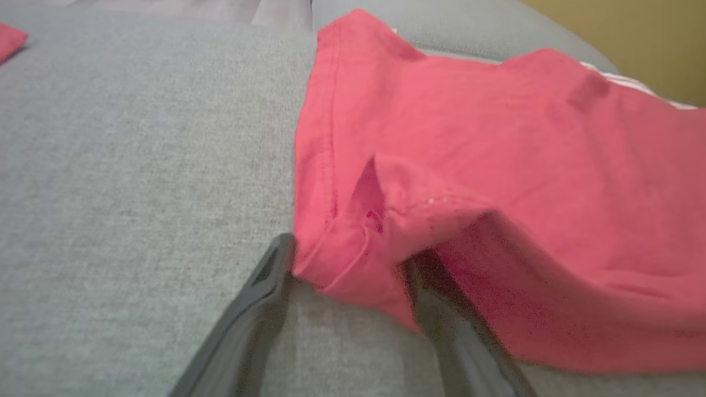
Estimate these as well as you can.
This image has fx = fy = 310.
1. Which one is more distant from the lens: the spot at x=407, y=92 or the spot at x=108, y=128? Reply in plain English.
My answer is the spot at x=407, y=92.
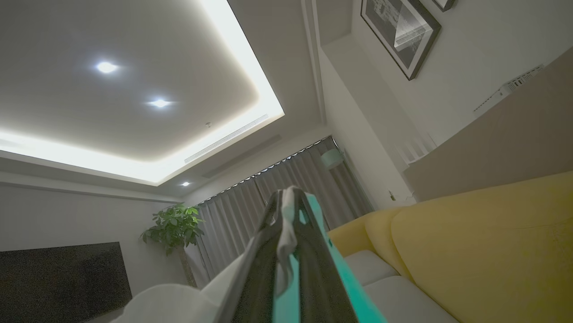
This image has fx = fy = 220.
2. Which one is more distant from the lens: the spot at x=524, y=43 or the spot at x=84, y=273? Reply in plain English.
My answer is the spot at x=84, y=273.
